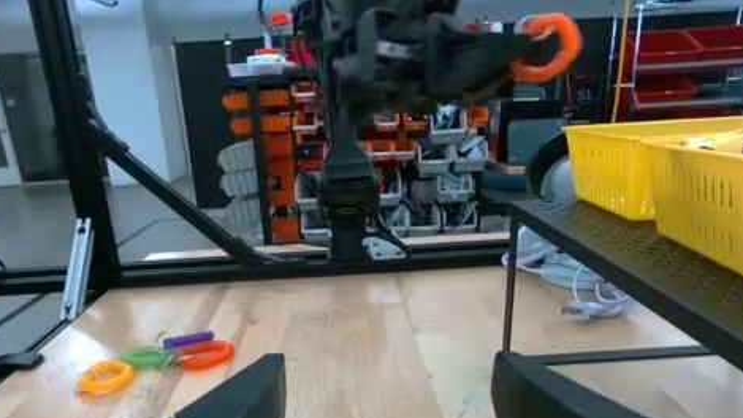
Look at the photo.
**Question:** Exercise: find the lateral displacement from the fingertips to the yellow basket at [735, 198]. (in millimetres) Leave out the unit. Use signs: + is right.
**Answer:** +170

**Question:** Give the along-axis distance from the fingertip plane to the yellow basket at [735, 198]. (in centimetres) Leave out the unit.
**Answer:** 13.3

